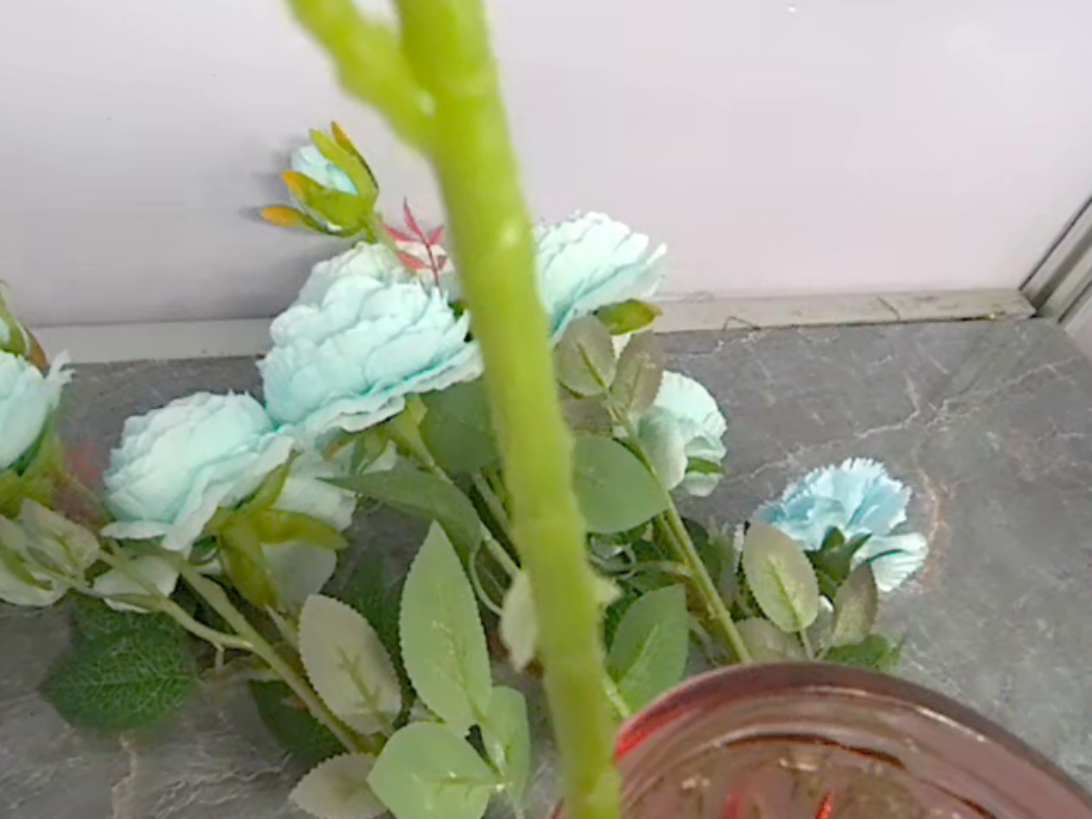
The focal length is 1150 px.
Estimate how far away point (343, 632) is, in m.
0.33
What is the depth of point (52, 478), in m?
0.33
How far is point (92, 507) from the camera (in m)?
0.34
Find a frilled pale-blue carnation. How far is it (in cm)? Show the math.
Position in the image: (198, 451)
Endpoints: (108, 531), (252, 398)
Apparent size = sqrt((252 - 108)^2 + (531 - 398)^2) = 196 px
True size: about 5.5 cm
Distance = focal length * true size / apparent size = 1150 * 5.5 / 196 = 32.3 cm
